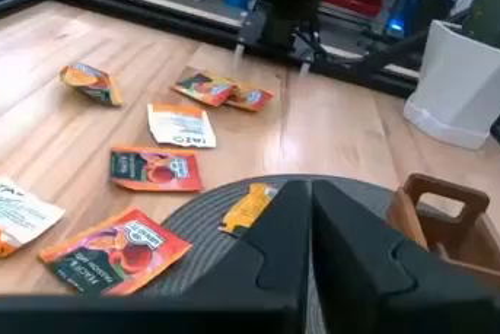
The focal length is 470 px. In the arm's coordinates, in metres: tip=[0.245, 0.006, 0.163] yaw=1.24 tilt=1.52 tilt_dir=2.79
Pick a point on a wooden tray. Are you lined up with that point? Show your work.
Wooden tray: pixel (459, 237)
Going straight down, the gripper lands: below the image
Offset right in the image: about 0.196 m
Offset up in the image: about 0.234 m
Image right, in the arm's axes = (cos(yaw), sin(yaw)) = (cos(1.24), sin(1.24)) = (0.325, 0.946)
Image up, in the arm's axes = (-sin(yaw), cos(yaw)) = (-0.946, 0.325)
Move = offset right * image right + offset up * image up = 0.196 * (0.325, 0.946) + 0.234 * (-0.946, 0.325) = (-0.158, 0.261) m
Goal = tip + move = (0.245, 0.006) + (-0.158, 0.261) = (0.087, 0.267) m
Distance to move = sqrt((-0.158)^2 + 0.261^2) = 0.305 m
Lined up (within 0.02 m)? 0.305 >= 0.02, so no
